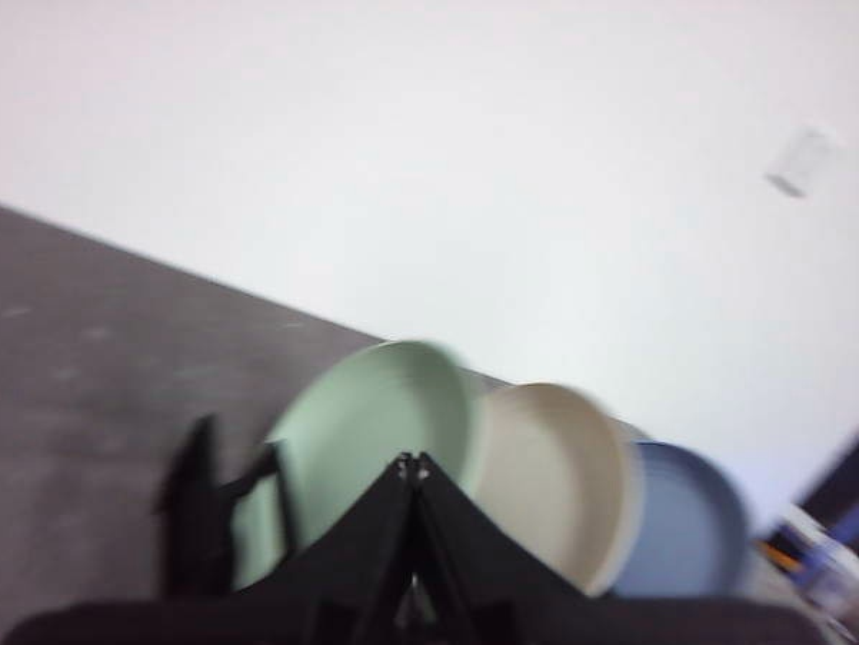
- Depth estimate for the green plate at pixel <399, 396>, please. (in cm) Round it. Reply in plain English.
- The z-distance from the camera to the green plate at pixel <399, 396> is 46 cm.
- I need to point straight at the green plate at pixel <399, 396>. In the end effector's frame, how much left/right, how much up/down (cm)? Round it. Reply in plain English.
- The sideways and vertical offset from the gripper's axis to the green plate at pixel <399, 396> is 1 cm to the left and 13 cm down.
